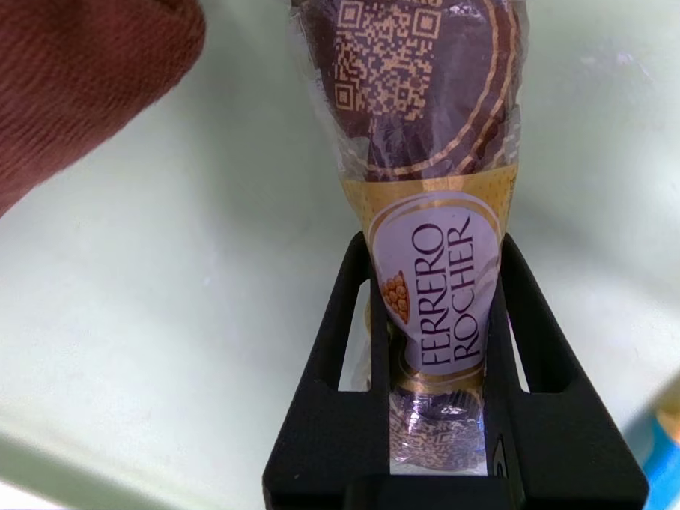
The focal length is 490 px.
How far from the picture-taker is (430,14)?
73mm

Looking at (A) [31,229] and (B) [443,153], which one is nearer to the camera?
(B) [443,153]

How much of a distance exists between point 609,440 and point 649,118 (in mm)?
81

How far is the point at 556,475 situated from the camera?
0.062 meters

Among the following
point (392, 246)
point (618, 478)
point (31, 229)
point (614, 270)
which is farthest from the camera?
point (31, 229)

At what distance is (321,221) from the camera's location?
0.133 m

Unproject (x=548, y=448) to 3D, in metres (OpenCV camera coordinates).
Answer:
(0.030, 0.028, 0.066)

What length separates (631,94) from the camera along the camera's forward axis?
0.107 meters

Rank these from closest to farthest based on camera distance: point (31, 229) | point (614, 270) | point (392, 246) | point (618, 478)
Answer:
point (618, 478), point (392, 246), point (614, 270), point (31, 229)

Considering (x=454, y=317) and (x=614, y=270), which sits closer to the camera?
(x=454, y=317)

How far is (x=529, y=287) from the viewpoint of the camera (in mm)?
96

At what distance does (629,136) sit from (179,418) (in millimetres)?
163

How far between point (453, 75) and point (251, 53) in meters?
0.061

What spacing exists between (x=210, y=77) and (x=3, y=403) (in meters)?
0.142

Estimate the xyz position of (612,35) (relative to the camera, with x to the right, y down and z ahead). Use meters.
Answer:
(0.061, -0.049, 0.103)

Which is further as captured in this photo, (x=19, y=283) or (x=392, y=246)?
(x=19, y=283)

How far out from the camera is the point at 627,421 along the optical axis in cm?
14.5

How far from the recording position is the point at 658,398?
0.140 m

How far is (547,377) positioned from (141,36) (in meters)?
0.091

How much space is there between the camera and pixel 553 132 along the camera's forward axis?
11.4 centimetres

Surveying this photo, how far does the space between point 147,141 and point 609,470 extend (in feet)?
0.411

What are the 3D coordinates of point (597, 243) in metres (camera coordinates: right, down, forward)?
(0.068, -0.003, 0.123)

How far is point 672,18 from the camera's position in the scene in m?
0.100
